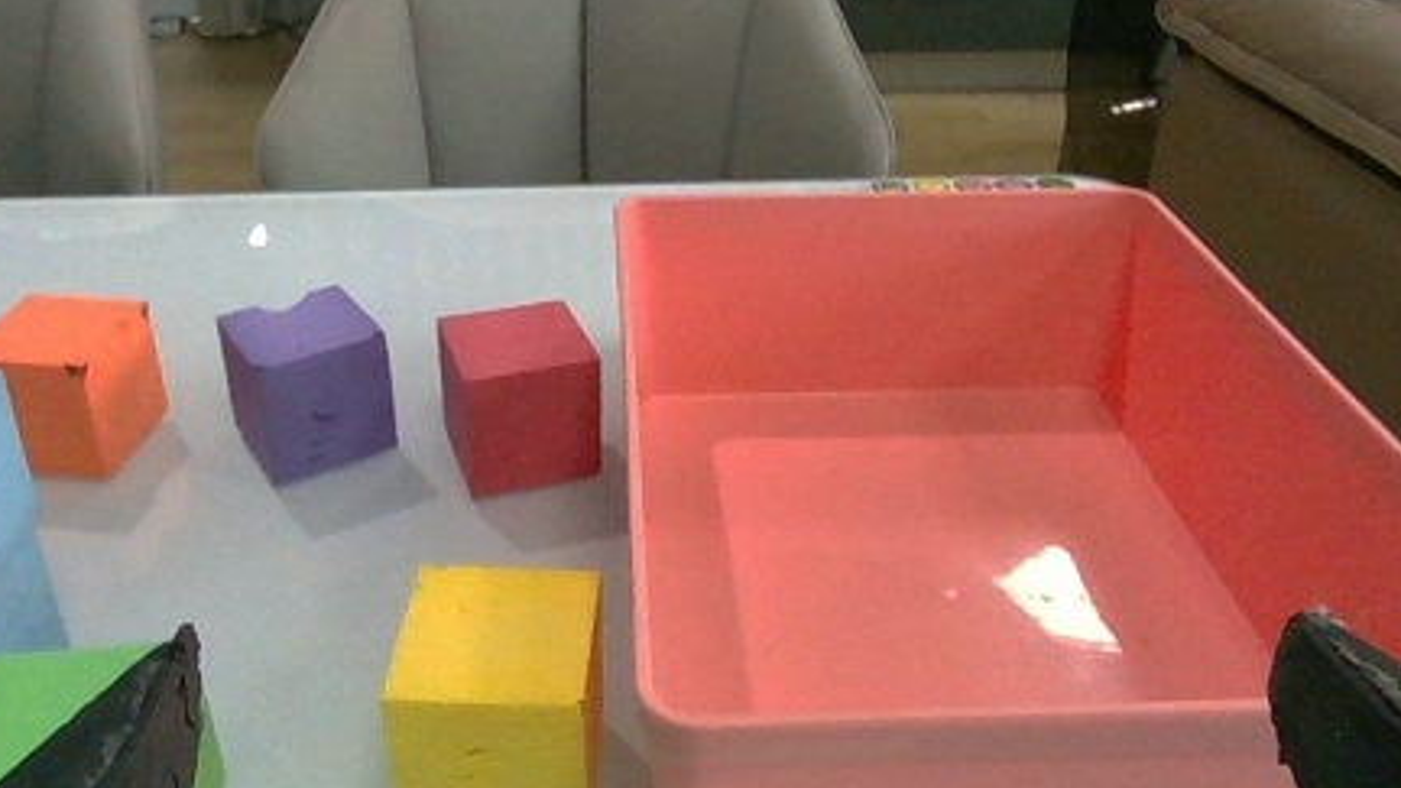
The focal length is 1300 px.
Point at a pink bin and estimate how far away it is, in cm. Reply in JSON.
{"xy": [990, 481], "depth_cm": 56.6}
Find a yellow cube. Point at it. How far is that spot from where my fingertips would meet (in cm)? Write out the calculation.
Where the fingertips would meet: pixel (682, 658), depth ≈ 10.0 cm
Yellow cube: pixel (494, 663), depth ≈ 38.6 cm
Ahead = object depth - fingertip depth = 38.6 - 10.0 = 28.6 cm
Right of the fingertips ≈ -3.4 cm
Down from the fingertips ≈ 6.6 cm
Distance = sqrt(ahead^2 + right^2 + down^2) = sqrt(28.6^2 + (-3.4)^2 + 6.6^2) = 29.5 cm
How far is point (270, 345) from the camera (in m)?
0.56
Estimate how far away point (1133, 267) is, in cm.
58.8
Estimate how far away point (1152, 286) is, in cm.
56.8
